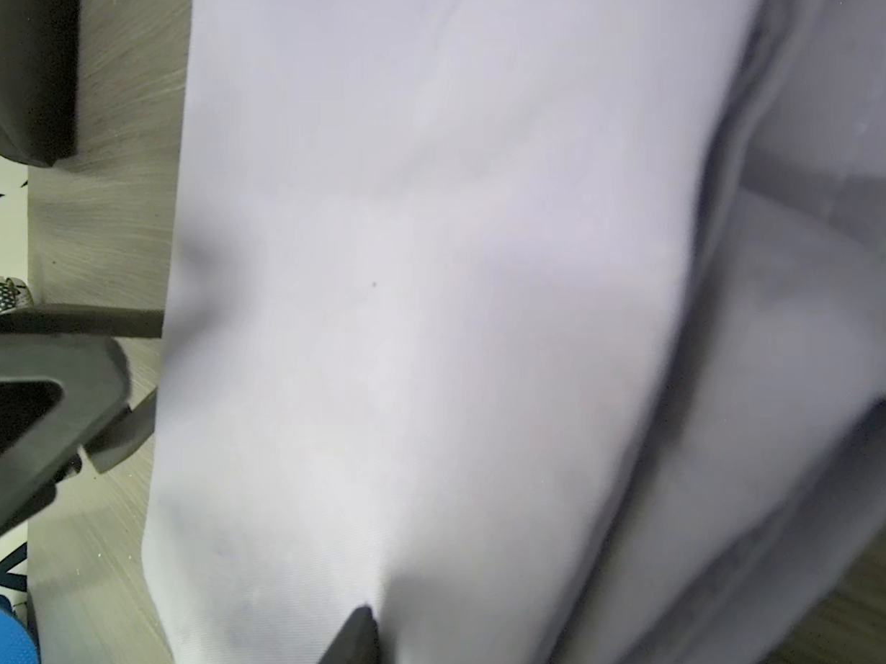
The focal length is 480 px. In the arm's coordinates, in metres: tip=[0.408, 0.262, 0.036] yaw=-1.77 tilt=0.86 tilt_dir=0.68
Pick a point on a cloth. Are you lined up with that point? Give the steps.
Cloth: at (475, 168)
Where the gripper would land if lowered vertically: (471, 631)
Offset right in the image: about 0.013 m
Offset up in the image: about 0.078 m
Image right, in the arm's axes = (cos(yaw), sin(yaw)) = (cos(-1.77), sin(-1.77)) = (-0.198, -0.980)
Image up, in the arm's axes = (-sin(yaw), cos(yaw)) = (0.980, -0.198)
Move = offset right * image right + offset up * image up = 0.013 * (-0.198, -0.980) + 0.078 * (0.980, -0.198) = (0.074, -0.028) m
Target = tip + move = (0.408, 0.262) + (0.074, -0.028) = (0.482, 0.234) m
Distance to move = sqrt(0.074^2 + (-0.028)^2) = 0.079 m
Lined up (within 0.02 m)? 0.079 >= 0.02, so no
